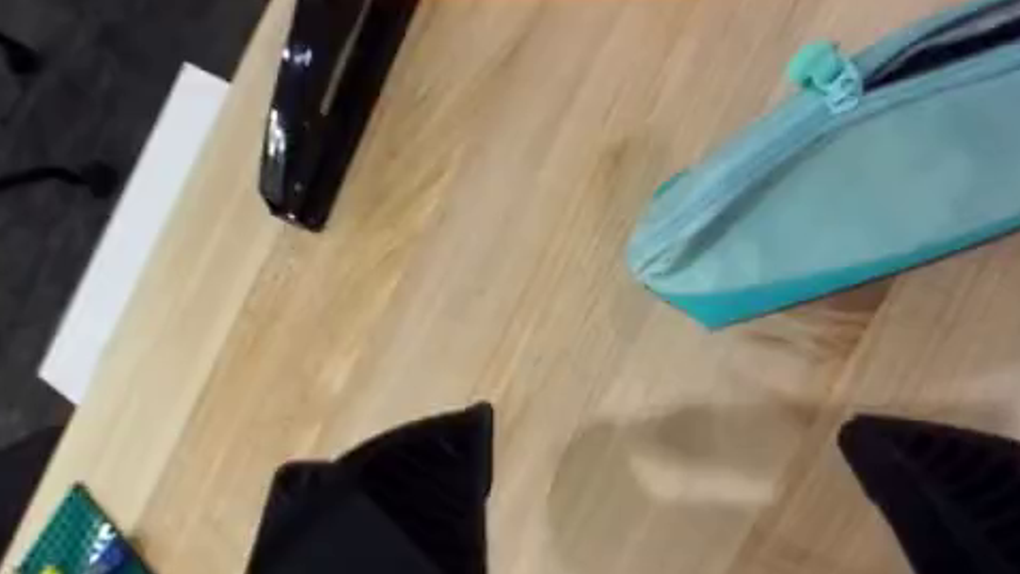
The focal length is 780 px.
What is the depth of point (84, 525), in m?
0.514
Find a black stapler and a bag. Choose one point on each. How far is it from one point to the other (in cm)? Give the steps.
Black stapler: at (351, 26), depth: about 43.3 cm
Bag: at (999, 114), depth: about 27.6 cm
Offset in the image plane: about 27.8 cm
Depth offset = 43.3 - 27.6 = 15.7 cm
Distance = sqrt(offset in the image plane^2 + depth offset^2) = sqrt(27.8^2 + 15.7^2) = 31.9 cm
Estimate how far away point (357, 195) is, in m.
0.463
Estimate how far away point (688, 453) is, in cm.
37.5
